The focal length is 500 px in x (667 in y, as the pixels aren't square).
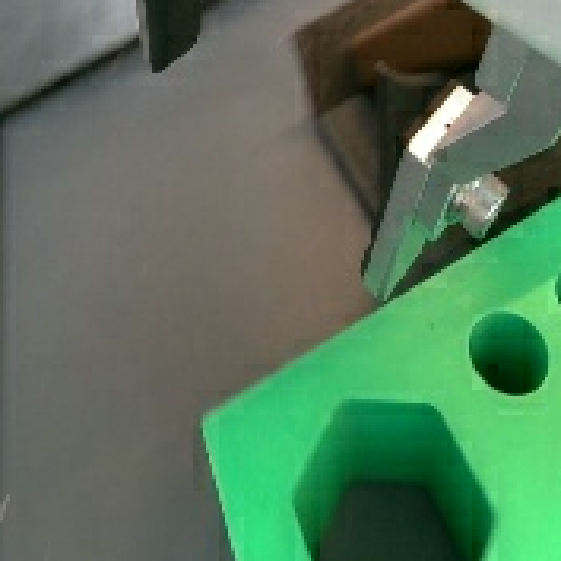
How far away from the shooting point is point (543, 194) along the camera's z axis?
246 millimetres

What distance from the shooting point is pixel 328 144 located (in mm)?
288

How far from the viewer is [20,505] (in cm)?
21.5

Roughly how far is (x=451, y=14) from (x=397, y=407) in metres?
0.113

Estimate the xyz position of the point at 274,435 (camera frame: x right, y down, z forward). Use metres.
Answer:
(-0.002, 0.036, 0.159)

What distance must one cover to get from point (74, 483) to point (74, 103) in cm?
22.9

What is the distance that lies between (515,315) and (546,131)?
82mm

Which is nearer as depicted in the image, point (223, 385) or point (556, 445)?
point (556, 445)

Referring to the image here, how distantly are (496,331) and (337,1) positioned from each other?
24.8cm

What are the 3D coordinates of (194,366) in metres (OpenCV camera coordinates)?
(-0.041, 0.030, 0.235)

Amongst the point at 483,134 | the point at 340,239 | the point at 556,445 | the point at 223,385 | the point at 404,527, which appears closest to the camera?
the point at 483,134

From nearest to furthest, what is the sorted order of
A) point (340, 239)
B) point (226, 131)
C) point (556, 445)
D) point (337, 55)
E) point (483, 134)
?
point (483, 134) → point (556, 445) → point (340, 239) → point (337, 55) → point (226, 131)

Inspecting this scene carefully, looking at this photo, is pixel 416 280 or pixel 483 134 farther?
pixel 416 280

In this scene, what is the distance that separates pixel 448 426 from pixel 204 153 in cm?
20.2

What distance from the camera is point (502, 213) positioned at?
0.245m

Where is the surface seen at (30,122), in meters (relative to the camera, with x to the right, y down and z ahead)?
(-0.191, -0.091, 0.358)

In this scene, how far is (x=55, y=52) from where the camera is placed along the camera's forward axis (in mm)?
360

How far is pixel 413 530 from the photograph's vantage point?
18.5 centimetres

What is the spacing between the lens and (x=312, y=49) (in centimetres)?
28.4

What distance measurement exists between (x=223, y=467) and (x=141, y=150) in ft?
0.678

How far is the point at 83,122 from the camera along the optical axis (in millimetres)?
345

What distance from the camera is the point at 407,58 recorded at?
229 millimetres

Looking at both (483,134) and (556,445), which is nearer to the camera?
(483,134)
